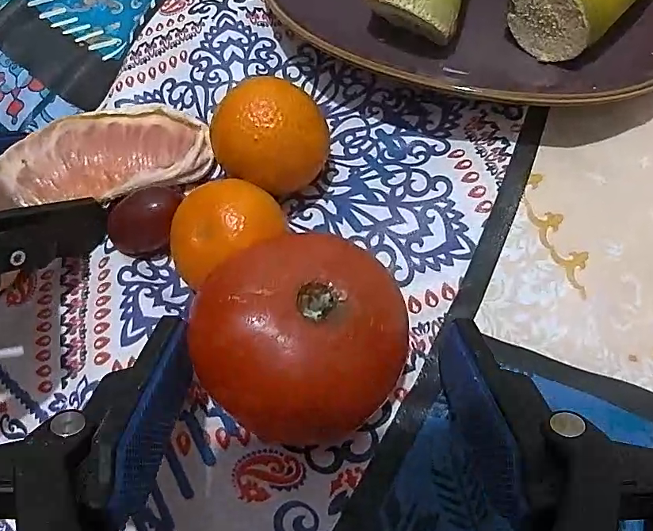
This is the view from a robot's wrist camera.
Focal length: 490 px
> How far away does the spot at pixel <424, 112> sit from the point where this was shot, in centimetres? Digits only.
15.8
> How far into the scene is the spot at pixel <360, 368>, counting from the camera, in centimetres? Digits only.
9.4
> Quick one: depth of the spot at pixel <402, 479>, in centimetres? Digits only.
11.0
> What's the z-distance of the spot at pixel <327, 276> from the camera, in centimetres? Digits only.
9.7
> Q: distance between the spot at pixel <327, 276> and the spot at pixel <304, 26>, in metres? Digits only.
0.100
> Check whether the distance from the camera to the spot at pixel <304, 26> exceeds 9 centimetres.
Yes
